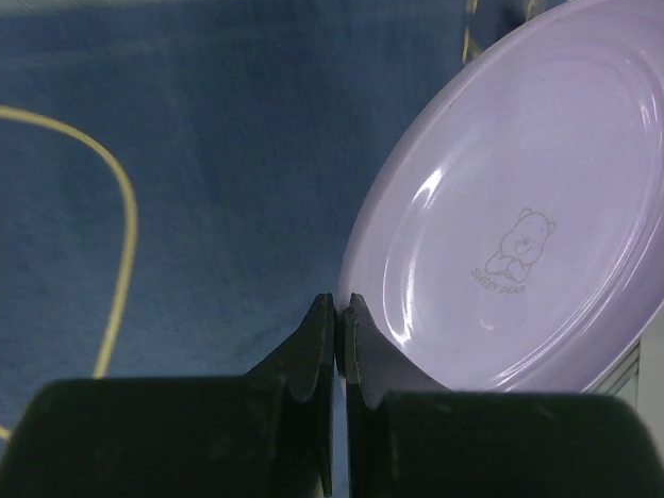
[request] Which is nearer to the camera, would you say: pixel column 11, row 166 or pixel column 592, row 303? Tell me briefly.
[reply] That would be pixel column 11, row 166.
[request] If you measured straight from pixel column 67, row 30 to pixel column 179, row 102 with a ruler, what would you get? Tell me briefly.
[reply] Around 55 mm, point to point.
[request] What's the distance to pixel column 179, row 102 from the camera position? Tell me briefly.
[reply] Estimated at 220 mm.
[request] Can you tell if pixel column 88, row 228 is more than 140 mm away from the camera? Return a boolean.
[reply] True
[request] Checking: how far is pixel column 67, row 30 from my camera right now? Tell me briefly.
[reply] Estimated at 187 mm.
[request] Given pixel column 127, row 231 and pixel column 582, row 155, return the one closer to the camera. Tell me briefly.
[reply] I'd say pixel column 582, row 155.
